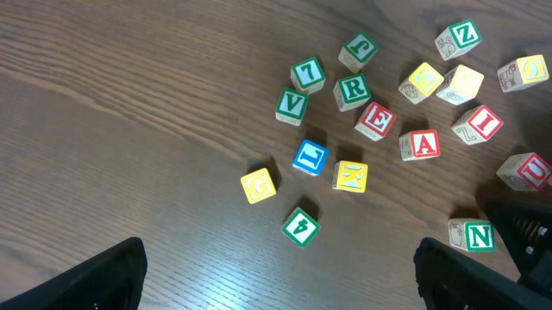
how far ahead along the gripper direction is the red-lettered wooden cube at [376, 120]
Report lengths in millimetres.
Roughly 217 mm.

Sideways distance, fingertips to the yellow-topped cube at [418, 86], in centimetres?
Approximately 15.5 cm right.

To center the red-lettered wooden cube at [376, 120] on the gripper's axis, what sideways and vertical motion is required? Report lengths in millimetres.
It's 106 mm right and 27 mm down in the gripper's frame.

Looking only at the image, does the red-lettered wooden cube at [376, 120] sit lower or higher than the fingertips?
The red-lettered wooden cube at [376, 120] is higher in the image.

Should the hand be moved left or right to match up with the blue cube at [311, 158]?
Going by the photo, right.

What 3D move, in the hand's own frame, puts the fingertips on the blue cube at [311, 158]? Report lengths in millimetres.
Using the gripper's own axes, the move from the fingertips to the blue cube at [311, 158] is 36 mm right, 61 mm down and 195 mm forward.

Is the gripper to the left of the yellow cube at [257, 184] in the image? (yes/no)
no

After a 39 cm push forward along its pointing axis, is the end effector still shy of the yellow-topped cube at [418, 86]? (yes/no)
no

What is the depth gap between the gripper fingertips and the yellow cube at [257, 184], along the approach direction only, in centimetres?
About 18.0 cm.

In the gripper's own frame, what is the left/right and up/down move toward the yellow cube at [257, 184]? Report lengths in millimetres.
The in-plane displacement from the gripper axis to the yellow cube at [257, 184] amounts to 21 mm left and 85 mm down.

